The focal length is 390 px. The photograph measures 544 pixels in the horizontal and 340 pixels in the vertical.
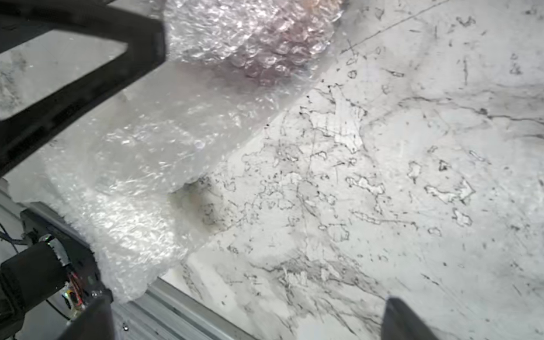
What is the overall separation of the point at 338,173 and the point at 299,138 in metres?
0.030

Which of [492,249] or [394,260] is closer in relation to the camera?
[492,249]

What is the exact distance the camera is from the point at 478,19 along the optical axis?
0.169m

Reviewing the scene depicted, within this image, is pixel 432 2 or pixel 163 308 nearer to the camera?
pixel 432 2

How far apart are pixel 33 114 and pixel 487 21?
0.181m

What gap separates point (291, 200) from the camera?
26.6 centimetres

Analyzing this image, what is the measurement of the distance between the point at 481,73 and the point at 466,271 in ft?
0.311

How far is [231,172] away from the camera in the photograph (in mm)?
290

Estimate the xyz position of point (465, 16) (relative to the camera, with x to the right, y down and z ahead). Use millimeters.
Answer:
(86, -64, 171)

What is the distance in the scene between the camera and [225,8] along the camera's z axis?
17.9 cm

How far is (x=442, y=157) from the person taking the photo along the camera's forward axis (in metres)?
0.200

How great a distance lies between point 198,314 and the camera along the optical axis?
0.378m

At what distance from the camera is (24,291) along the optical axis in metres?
0.473

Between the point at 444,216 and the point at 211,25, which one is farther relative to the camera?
the point at 444,216

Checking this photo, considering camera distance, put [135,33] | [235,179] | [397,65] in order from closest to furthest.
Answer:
[135,33] < [397,65] < [235,179]

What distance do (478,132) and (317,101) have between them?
0.083 m

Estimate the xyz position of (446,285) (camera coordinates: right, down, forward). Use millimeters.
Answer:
(91, 55, 225)

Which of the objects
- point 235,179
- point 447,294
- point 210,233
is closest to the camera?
point 447,294

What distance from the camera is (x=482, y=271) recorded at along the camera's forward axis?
211 mm

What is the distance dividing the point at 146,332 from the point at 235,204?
0.226 metres

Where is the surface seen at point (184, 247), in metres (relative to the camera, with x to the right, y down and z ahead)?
(-0.066, 0.051, 0.301)

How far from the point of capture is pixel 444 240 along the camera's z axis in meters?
0.216

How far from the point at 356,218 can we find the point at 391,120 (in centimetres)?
6.2
